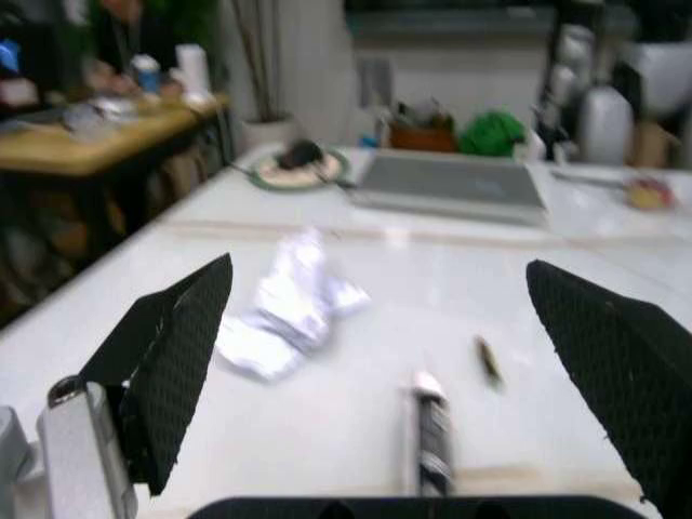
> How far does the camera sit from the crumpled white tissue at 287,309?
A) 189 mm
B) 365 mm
B
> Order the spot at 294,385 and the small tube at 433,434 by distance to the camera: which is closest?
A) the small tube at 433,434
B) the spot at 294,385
A
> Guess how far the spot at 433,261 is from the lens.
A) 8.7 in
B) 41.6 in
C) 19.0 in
C
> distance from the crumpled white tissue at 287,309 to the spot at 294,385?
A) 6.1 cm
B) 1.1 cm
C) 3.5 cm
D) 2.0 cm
A
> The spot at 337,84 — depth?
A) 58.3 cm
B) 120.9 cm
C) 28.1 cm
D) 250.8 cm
D
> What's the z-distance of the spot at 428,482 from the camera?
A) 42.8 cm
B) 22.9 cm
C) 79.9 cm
B
